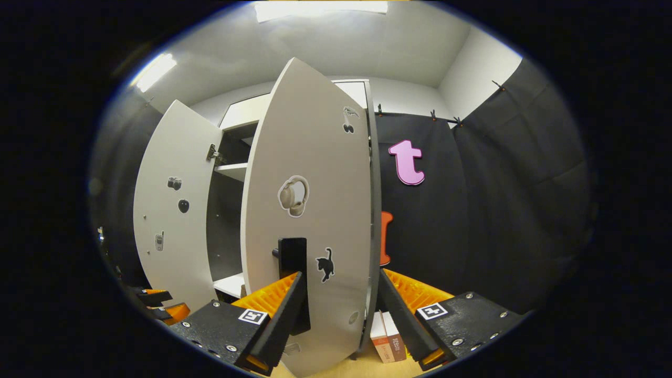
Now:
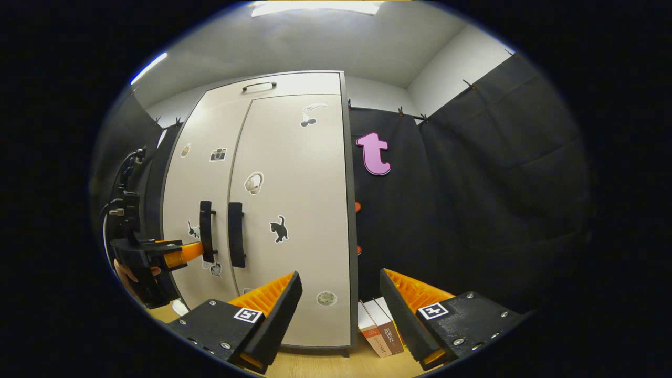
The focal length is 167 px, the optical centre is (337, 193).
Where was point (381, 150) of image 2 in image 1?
[414, 158]
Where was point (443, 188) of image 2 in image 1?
[477, 199]
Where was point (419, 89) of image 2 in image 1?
[450, 89]
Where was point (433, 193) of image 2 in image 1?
[467, 204]
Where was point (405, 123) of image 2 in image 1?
[439, 128]
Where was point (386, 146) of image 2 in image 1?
[419, 154]
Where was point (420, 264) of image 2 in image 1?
[447, 277]
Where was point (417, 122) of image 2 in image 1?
[450, 125]
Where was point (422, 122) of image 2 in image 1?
[456, 126]
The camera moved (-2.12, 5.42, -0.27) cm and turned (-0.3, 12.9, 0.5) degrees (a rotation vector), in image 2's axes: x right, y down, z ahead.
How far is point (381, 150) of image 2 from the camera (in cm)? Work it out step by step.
Match in image 1: (414, 158)
Lens distortion: too large to triangulate
Depth ~ 87.8 cm
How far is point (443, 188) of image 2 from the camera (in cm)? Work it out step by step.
Match in image 1: (477, 199)
Lens distortion: too large to triangulate
Depth ~ 77.5 cm
